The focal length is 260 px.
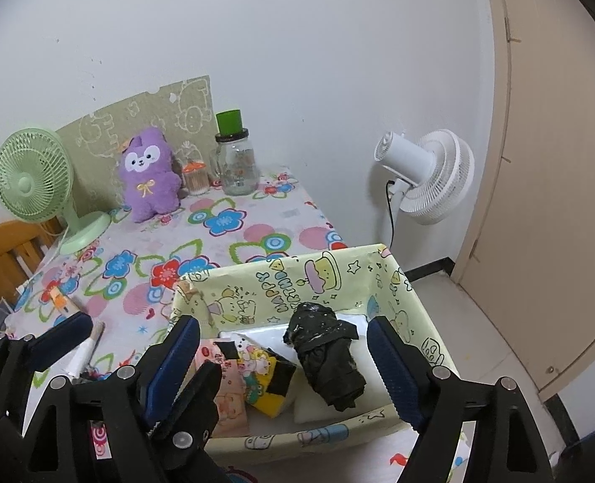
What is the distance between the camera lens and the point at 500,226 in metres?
0.874

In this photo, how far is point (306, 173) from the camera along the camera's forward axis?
0.739m

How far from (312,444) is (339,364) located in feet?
0.251

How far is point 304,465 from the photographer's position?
0.524 feet

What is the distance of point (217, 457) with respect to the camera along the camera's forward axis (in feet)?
0.341

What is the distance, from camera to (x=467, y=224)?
108.5 centimetres

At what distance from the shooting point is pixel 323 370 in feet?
0.583

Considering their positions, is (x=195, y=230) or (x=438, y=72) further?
(x=438, y=72)

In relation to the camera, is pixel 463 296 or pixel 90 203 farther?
pixel 463 296

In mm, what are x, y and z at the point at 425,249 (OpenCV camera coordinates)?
(608, 32, 1123)

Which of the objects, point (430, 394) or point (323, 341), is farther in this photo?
point (323, 341)

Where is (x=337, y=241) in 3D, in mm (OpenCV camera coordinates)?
(64, 0, 410)

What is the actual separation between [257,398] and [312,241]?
0.268m

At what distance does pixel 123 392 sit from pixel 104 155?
2.307 ft

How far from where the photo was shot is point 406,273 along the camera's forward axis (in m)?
1.197

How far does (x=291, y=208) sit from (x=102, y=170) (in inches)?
20.79

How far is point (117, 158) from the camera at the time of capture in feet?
1.758
